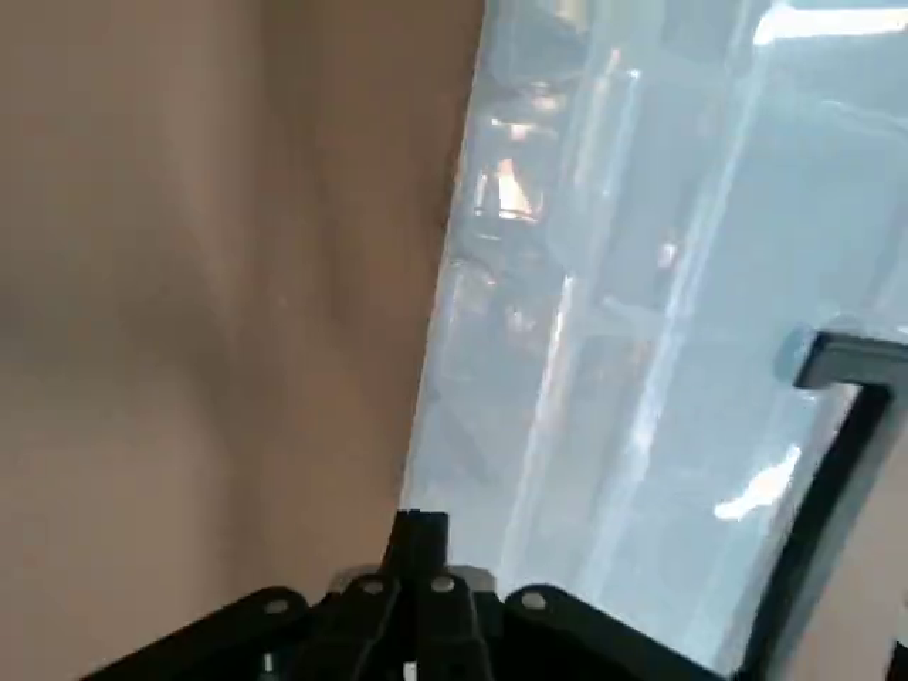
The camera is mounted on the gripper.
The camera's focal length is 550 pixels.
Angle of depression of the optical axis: 61 degrees
